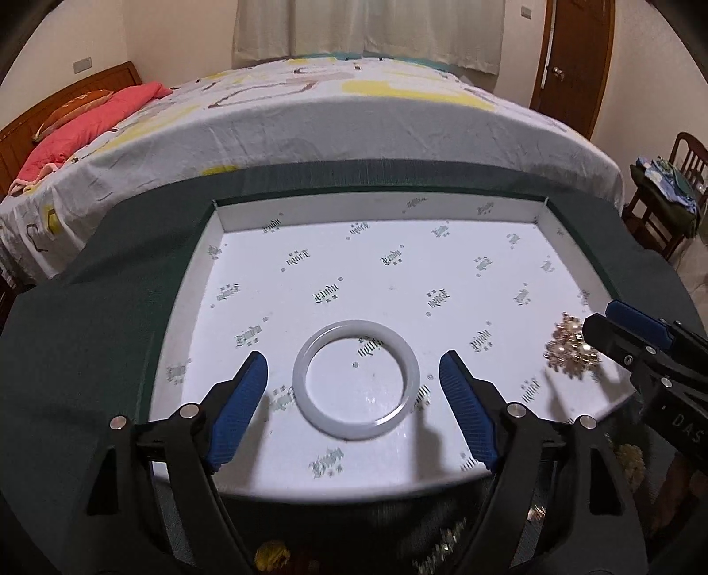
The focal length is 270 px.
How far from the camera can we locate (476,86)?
1.339 m

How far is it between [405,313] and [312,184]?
0.205 metres

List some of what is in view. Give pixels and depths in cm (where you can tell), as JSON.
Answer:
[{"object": "bed", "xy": [332, 120], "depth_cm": 33.2}, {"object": "brooch", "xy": [571, 352], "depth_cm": 14.0}, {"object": "shallow white printed box", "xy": [376, 212], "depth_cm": 22.9}, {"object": "chair", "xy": [672, 216]}, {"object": "pale white bangle", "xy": [355, 379]}]

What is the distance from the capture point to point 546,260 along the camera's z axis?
21.1cm

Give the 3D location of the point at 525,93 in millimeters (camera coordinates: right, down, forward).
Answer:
(1258, -1415, 1327)

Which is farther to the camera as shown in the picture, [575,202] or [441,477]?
[575,202]

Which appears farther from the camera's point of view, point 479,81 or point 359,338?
point 479,81

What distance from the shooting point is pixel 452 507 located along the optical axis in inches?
3.85

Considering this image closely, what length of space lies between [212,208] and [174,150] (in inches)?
10.46

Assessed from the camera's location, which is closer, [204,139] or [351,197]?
[351,197]

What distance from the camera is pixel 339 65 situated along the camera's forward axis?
82.2 cm

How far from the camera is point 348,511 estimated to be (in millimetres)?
99

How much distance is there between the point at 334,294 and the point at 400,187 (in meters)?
0.107

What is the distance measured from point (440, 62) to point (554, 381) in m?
1.796

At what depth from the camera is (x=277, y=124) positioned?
33.1 centimetres

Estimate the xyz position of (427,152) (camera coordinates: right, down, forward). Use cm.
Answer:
(10.7, -19.4, 35.7)

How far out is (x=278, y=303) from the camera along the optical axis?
0.588 ft

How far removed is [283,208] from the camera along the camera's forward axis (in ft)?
0.715
